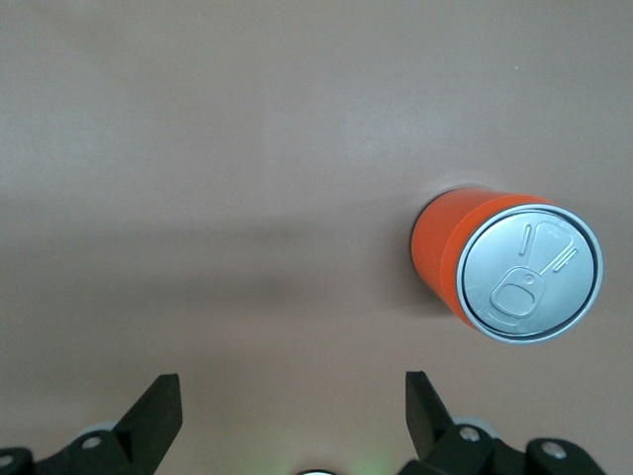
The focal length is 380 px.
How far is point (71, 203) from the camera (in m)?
0.641
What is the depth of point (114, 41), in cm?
59.0
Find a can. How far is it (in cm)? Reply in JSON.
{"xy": [510, 259], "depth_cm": 42.9}
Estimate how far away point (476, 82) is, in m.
0.583
